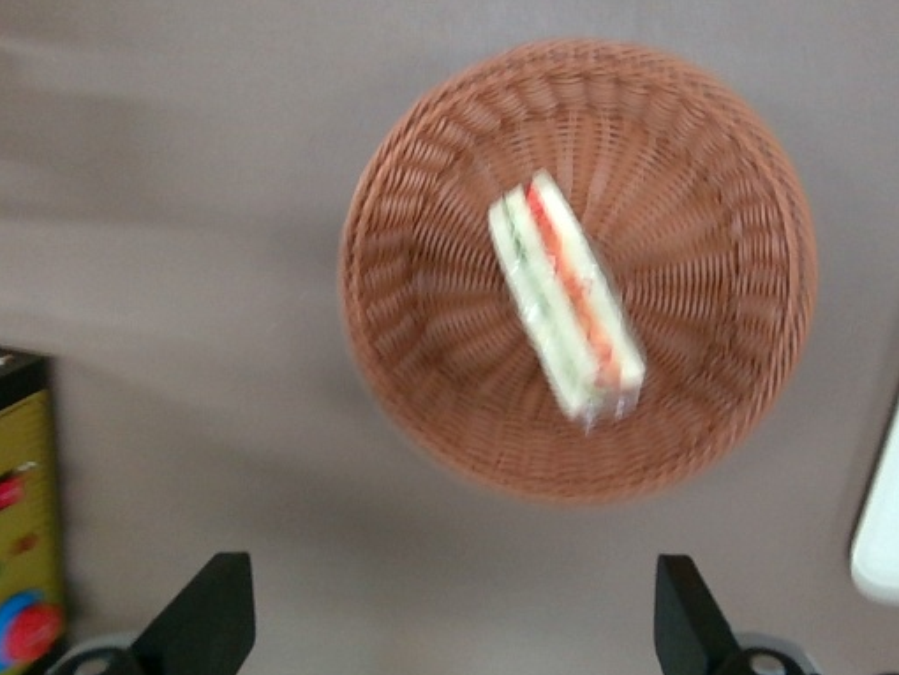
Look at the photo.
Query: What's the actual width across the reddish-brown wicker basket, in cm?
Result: around 28.7 centimeters
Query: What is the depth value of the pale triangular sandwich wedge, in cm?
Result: around 38.1 centimeters
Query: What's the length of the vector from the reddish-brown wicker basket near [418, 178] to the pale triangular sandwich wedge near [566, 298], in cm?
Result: around 13.0 centimeters
